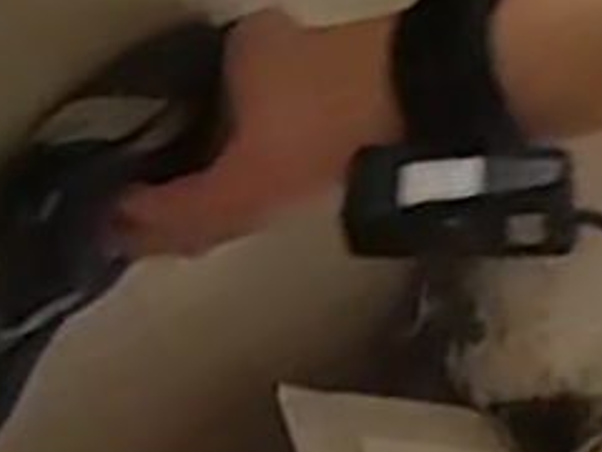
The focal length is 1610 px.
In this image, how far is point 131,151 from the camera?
615 mm

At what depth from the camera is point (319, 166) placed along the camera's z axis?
580 millimetres

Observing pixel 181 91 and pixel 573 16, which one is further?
pixel 181 91

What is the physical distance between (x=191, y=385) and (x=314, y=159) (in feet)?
1.001

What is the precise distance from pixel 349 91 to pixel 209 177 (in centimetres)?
6.8

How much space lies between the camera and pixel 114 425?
83.4cm

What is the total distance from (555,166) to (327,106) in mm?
101

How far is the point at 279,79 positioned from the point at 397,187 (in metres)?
0.075

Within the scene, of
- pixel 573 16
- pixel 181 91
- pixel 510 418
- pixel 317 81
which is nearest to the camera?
pixel 573 16

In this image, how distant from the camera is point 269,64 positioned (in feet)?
1.823

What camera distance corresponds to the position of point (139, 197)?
2.016 feet

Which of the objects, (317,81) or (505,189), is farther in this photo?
(317,81)

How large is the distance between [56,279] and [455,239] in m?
0.207

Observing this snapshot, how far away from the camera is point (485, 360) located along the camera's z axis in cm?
92.4

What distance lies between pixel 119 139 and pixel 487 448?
0.388m

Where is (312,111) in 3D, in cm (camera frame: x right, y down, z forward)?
(0.4, -4.0, 56.1)

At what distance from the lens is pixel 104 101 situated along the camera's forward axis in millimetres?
607

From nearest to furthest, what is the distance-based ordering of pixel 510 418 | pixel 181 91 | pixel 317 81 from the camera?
1. pixel 317 81
2. pixel 181 91
3. pixel 510 418

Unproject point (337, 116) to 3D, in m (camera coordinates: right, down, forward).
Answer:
(0.013, -0.038, 0.563)

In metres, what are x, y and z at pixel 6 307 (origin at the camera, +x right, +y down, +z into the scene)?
(-0.117, 0.032, 0.643)

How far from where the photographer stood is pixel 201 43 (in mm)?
614

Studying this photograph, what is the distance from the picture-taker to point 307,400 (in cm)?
85.8
